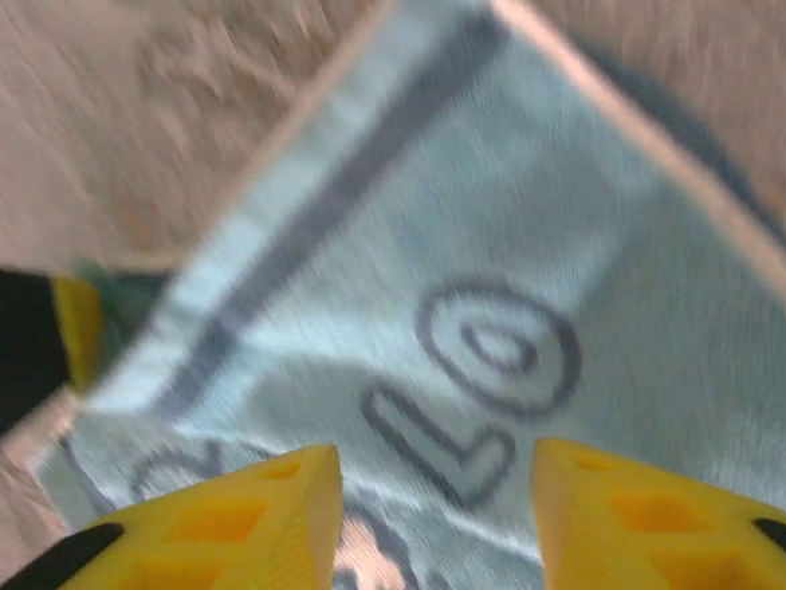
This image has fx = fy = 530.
Q: Measured only along the gripper's pointing direction, how far away from the fingertips is the towel @ (537, 282)? Roughly is fine. Write numbers in words.
A: Five centimetres
Q: I need to center on the towel @ (537, 282). Shift left or right?
A: Right
Q: What's the end-effector-frame vertical offset between the gripper's line and the towel @ (537, 282)? Roughly is fine. Write numbers in words.
A: Up: one centimetre
